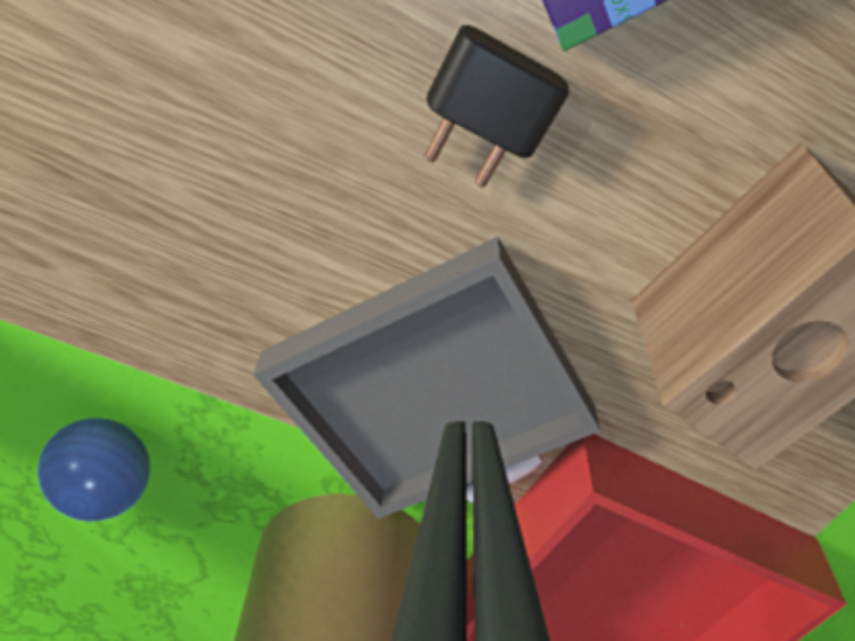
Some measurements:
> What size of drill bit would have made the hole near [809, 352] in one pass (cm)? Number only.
2.3
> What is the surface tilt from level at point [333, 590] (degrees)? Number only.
90
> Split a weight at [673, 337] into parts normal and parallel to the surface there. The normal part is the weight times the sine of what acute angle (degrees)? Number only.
0
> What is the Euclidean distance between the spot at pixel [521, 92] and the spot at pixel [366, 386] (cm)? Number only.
13.6
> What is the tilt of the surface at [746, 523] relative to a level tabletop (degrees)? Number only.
90
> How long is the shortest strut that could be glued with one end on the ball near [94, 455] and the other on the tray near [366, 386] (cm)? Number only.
6.3
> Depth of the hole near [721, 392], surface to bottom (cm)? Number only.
0.7
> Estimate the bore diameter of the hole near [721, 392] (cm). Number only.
1.0
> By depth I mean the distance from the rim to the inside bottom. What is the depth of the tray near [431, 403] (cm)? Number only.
1.1
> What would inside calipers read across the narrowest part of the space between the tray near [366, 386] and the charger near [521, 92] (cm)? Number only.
2.4
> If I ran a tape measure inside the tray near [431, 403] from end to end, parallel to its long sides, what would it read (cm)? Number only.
9.7
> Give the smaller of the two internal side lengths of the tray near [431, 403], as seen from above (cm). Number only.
8.0
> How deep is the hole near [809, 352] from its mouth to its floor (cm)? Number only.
0.6
